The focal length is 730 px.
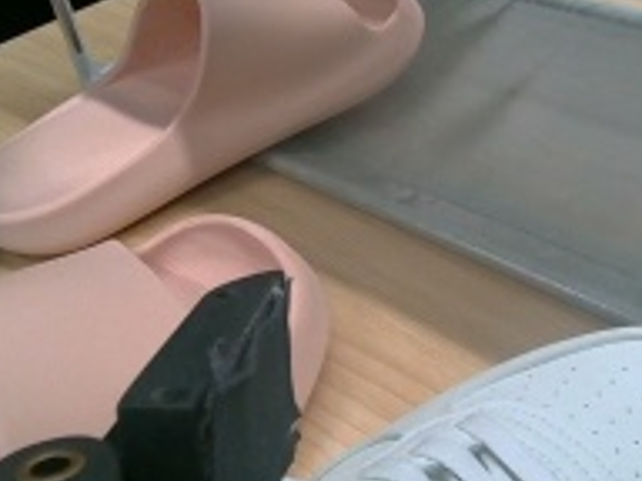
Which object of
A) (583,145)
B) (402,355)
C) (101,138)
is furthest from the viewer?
(101,138)

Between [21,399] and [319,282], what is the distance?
12.5 centimetres

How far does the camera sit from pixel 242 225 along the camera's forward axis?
1.000 feet

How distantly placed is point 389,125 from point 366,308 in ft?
0.460

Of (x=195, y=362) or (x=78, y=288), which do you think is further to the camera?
(x=78, y=288)

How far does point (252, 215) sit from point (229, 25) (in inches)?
3.55

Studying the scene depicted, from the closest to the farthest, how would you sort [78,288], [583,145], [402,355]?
[78,288] < [402,355] < [583,145]

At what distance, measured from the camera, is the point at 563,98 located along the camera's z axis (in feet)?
1.350

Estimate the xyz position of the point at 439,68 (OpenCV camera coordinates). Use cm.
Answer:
(7.5, -10.7, 45.4)

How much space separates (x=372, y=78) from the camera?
0.403 metres

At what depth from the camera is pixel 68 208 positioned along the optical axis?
35.6cm

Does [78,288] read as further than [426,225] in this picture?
No

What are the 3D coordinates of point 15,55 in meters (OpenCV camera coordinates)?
(-0.206, -0.126, 0.540)

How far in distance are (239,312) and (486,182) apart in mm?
291

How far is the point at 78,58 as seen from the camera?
0.480 metres

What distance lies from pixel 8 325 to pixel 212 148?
166 millimetres

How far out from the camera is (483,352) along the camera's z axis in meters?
0.285

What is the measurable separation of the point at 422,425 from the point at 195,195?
0.758 feet

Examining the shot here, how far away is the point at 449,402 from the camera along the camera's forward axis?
8.05 inches

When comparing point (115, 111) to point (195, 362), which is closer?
point (195, 362)

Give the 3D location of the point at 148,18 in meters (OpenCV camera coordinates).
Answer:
(-0.086, -0.114, 0.396)

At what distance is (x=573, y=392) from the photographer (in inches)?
7.78

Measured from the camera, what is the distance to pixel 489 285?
31.3 cm
